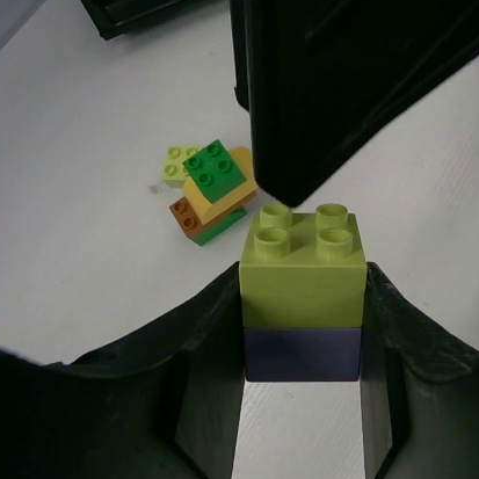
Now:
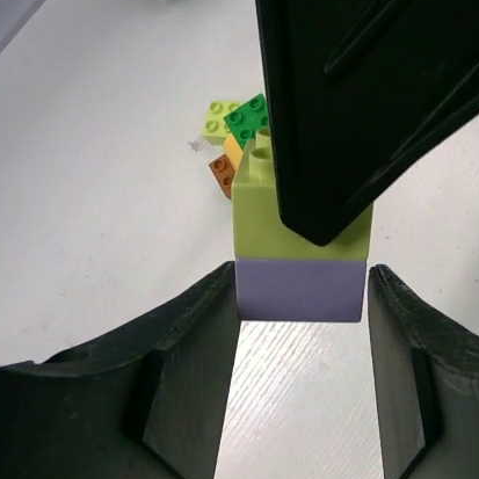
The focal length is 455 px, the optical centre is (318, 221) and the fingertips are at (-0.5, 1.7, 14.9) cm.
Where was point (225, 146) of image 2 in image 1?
[184, 189]
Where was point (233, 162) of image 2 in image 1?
[193, 204]
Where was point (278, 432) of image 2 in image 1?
[249, 463]
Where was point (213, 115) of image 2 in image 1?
[172, 159]
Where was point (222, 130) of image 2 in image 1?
[181, 174]
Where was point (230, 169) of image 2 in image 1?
[190, 211]
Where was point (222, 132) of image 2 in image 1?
[181, 176]
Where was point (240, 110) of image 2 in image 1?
[198, 155]
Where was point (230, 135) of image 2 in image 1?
[189, 178]
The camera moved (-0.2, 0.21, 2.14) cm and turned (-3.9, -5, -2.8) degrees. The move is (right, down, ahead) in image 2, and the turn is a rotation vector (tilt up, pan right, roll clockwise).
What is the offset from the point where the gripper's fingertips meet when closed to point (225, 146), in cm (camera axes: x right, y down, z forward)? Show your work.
Match in image 1: (184, 189)
Lens distortion: small
Corrected for the turn = (184, 189) rotated by (3.9, 5, 2.8) degrees = (228, 153)
Shift in y = 153 - 146 = 7 px, too small to triangulate
Depth by eye: about 32.9 cm
Right of the camera = (x - centre x) * depth / focal length = (225 - 318) * 32.9 / 455 = -6.7 cm
Down from the camera = (y - centre y) * depth / focal length = (146 - 221) * 32.9 / 455 = -5.4 cm
From the fingertips = (right, down, depth) - fingertips = (-6.7, -5.4, 32.9) - (-0.5, 1.7, 14.9) = (-6.2, -7.1, 18.0) cm
Between the fingers? no
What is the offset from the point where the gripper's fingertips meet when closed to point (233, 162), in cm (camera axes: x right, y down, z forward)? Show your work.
Match in image 1: (193, 204)
Lens distortion: small
Corrected for the turn = (193, 204) rotated by (3.9, 5, 2.8) degrees = (236, 168)
Shift in y = 168 - 162 = 6 px, too small to triangulate
Depth by eye: about 32.6 cm
Right of the camera = (x - centre x) * depth / focal length = (233 - 318) * 32.6 / 455 = -6.1 cm
Down from the camera = (y - centre y) * depth / focal length = (162 - 221) * 32.6 / 455 = -4.2 cm
From the fingertips = (right, down, depth) - fingertips = (-6.1, -4.2, 32.6) - (-0.5, 1.7, 14.9) = (-5.6, -5.9, 17.7) cm
Between the fingers? no
